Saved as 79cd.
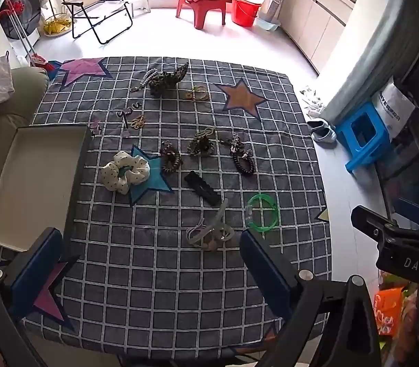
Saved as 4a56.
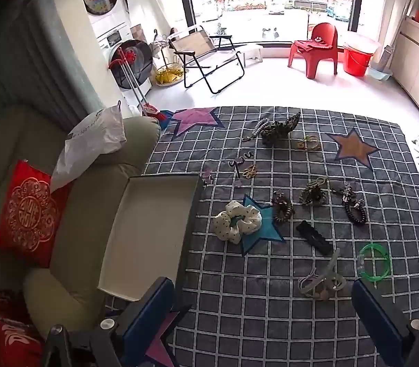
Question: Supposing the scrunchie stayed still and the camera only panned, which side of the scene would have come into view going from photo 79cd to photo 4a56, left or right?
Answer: Left

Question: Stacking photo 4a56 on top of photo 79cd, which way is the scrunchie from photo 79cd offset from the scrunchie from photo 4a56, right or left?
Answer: Left

